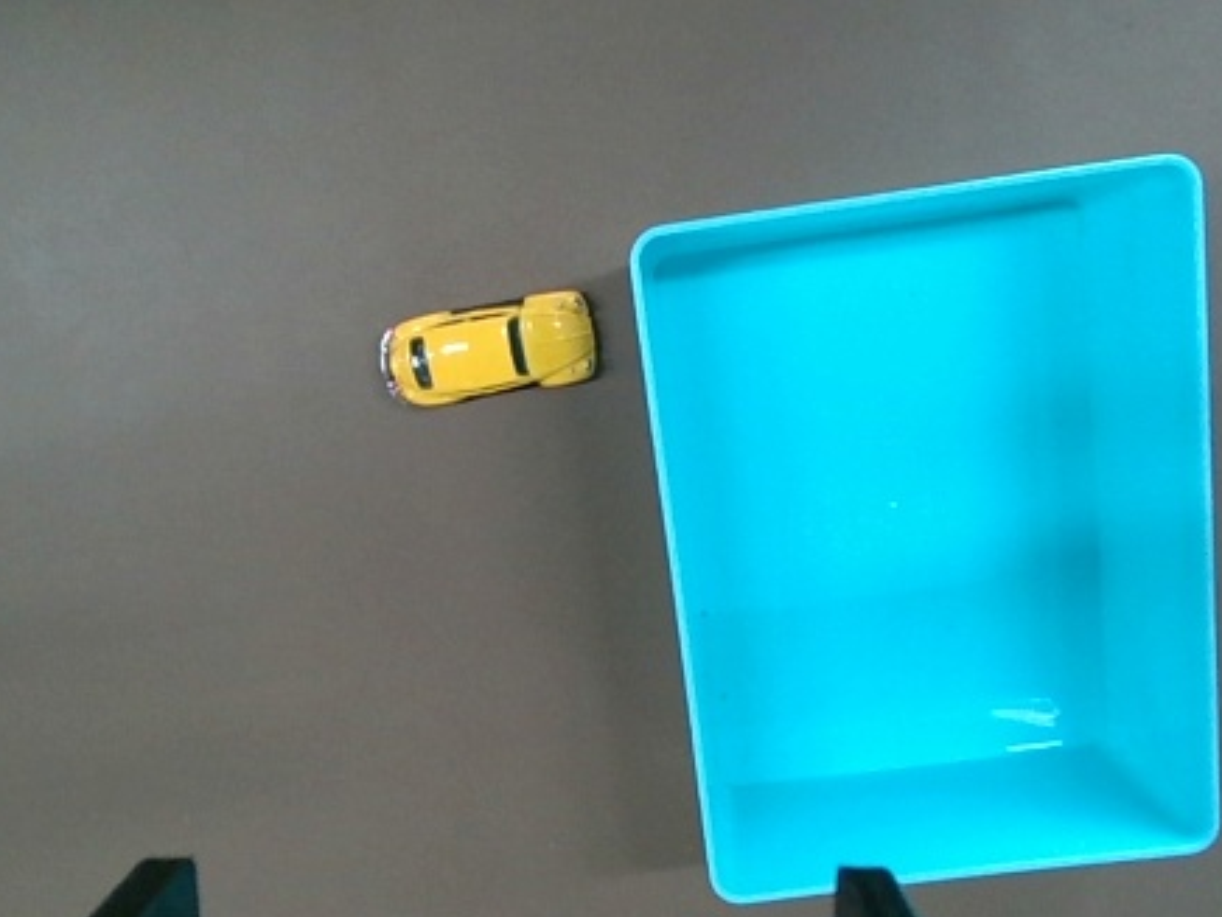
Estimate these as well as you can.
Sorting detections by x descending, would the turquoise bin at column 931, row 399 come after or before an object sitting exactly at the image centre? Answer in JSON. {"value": "before"}
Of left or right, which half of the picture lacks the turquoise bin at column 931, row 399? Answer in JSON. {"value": "left"}
